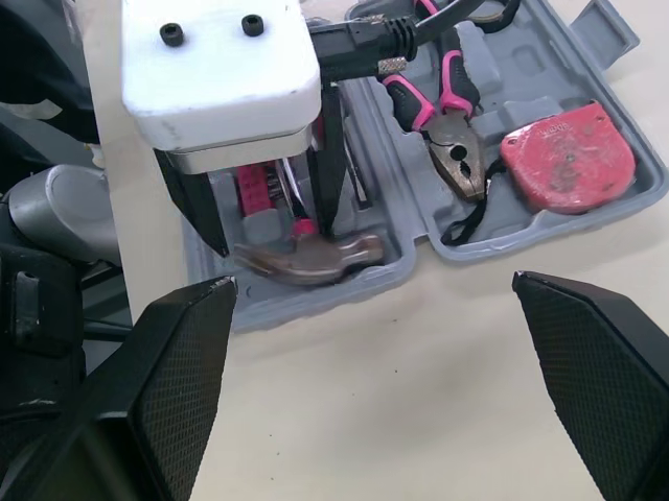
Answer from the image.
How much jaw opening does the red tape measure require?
59 millimetres
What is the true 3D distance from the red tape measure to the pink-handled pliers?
67 millimetres
